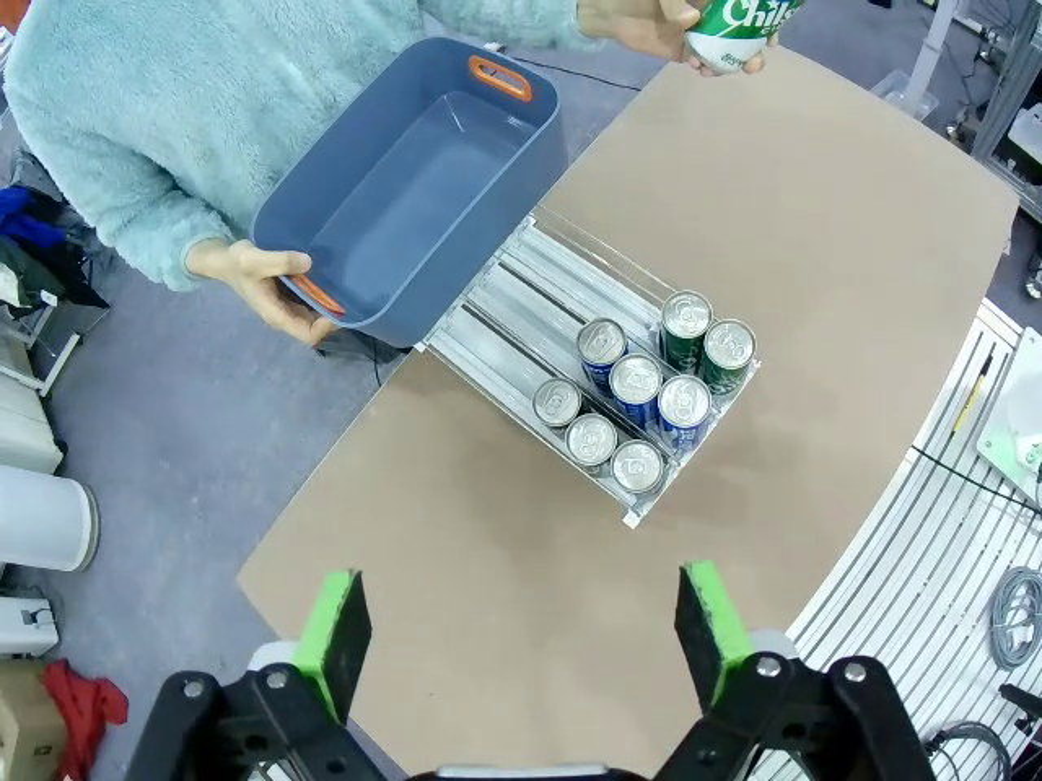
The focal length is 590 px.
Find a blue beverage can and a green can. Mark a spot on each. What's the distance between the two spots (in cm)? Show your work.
Blue beverage can: pixel (635, 375), depth ≈ 56.1 cm
Green can: pixel (686, 309), depth ≈ 56.8 cm
Gap in the image plane ≈ 8.5 cm
Depth gap = 56.8 - 56.1 = 0.7 cm
Distance = √(gap in the image plane² + depth gap²) = √(8.5² + 0.7²) = 8.5 cm
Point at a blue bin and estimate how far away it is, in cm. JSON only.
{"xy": [440, 158], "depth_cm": 64.4}
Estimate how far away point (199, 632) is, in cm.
168.7
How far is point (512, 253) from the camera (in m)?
0.78
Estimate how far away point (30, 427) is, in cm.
184.8
